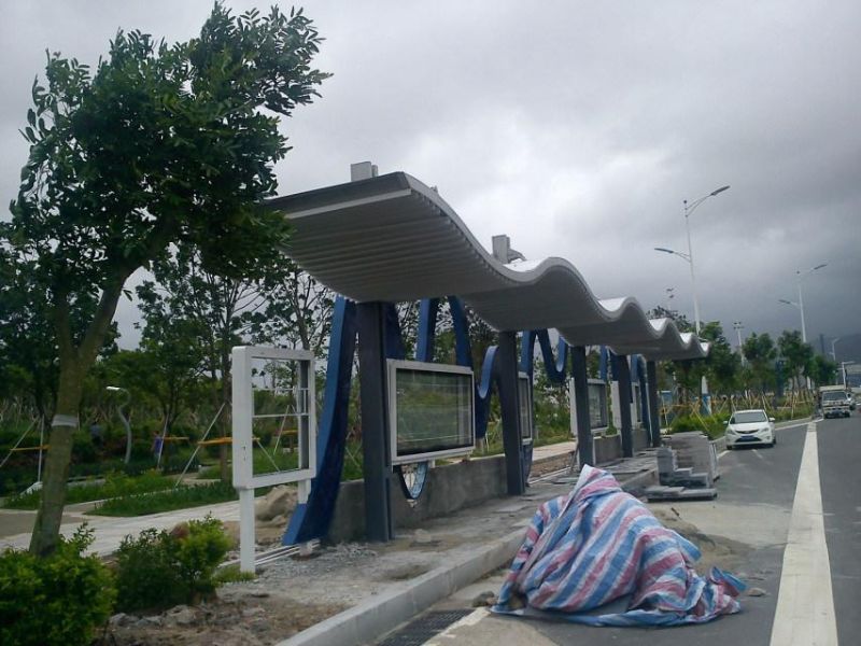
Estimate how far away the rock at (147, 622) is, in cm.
588.7
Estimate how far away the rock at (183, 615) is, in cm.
598.0
